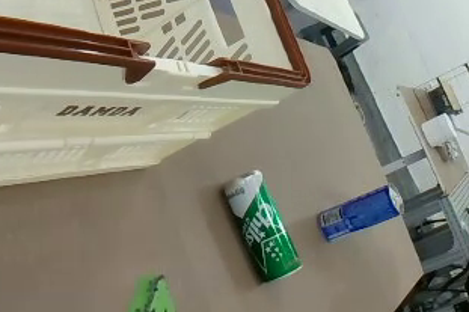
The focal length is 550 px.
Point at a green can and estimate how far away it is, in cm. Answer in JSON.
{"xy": [272, 250], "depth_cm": 63.9}
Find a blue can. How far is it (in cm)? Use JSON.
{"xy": [379, 205], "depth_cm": 82.5}
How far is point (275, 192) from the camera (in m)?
0.784
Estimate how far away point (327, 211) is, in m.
0.870
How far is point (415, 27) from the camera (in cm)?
465.8
